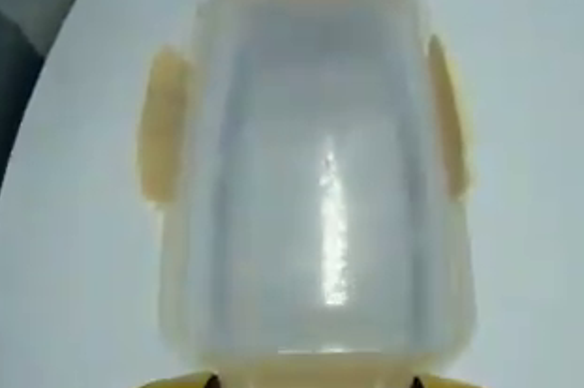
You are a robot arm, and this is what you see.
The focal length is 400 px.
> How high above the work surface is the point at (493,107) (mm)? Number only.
0
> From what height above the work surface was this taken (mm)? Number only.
200
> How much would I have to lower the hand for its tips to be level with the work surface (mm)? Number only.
61
